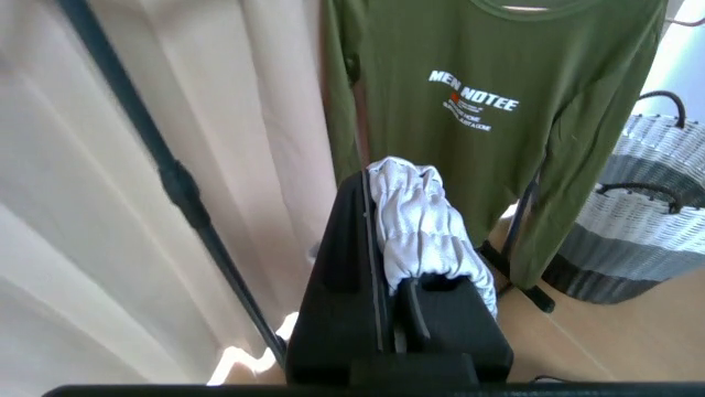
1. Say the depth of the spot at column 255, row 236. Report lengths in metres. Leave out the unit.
0.904
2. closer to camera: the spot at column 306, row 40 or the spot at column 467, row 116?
spot at column 306, row 40
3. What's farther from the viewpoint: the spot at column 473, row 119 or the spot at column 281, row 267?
spot at column 281, row 267
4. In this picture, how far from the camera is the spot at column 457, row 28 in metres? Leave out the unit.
0.505
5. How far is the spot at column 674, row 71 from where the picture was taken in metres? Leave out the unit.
1.299
